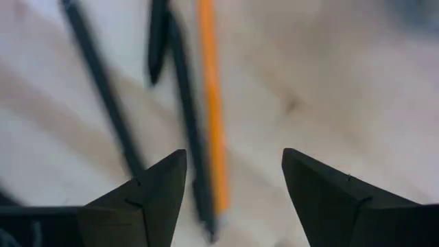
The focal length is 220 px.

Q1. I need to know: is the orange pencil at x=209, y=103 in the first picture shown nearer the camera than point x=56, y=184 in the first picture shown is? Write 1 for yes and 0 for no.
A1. 1

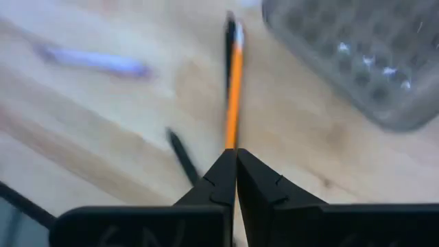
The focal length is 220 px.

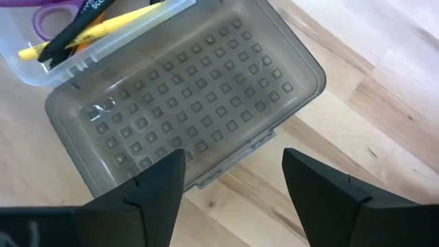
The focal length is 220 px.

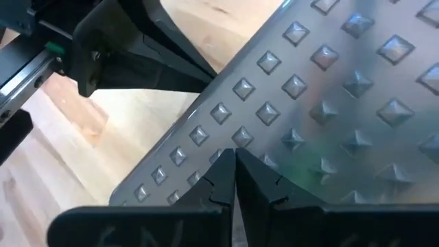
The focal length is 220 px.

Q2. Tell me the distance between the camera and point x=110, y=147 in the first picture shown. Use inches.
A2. Around 5.9 inches.

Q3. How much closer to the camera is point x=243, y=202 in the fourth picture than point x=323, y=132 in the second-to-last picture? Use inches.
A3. 5.7 inches.

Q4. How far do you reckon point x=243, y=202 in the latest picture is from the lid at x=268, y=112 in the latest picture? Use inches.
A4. Around 1.9 inches.

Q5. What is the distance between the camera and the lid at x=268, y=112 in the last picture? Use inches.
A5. Around 4.5 inches.

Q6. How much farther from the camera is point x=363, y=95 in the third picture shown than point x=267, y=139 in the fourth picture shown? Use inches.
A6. 5.0 inches.

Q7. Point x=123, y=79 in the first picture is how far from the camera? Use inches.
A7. Around 5.4 inches.

